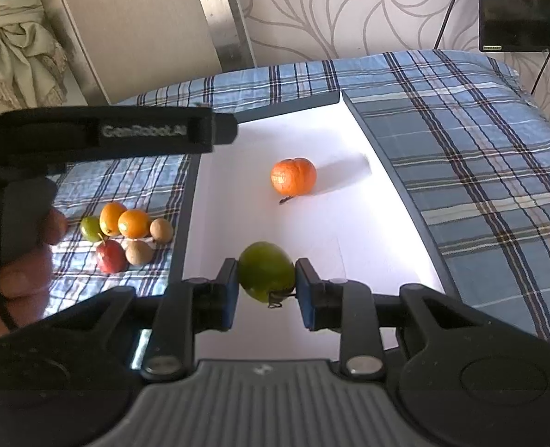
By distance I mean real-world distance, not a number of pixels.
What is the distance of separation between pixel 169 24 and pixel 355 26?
0.363m

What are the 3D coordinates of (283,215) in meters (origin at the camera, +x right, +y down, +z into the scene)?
(0.007, -0.007, 0.306)

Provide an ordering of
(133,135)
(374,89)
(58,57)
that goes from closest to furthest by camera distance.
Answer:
(133,135) < (374,89) < (58,57)

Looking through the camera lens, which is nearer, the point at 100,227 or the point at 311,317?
the point at 311,317

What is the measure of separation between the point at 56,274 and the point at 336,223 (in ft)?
0.974

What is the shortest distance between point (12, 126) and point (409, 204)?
0.773 ft

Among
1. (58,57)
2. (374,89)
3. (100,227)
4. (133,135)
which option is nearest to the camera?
(133,135)

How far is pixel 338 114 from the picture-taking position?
0.378m

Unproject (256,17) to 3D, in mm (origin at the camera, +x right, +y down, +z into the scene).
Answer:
(-34, -395, 580)

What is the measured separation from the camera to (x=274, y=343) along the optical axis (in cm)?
22.4

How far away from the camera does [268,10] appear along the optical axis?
0.566m

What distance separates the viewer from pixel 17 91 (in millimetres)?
510

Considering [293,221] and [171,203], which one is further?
[171,203]

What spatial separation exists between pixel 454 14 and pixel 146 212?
66.2 cm

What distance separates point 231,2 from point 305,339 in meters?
0.565

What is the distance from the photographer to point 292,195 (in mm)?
309

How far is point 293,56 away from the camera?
0.638 m

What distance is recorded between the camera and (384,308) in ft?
0.292

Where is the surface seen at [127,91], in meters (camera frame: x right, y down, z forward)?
(-0.320, -0.279, 0.658)

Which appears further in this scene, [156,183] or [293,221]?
[156,183]

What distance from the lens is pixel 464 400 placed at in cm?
4.6

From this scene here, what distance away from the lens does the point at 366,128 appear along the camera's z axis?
0.316 m

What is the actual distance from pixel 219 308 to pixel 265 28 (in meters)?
0.644
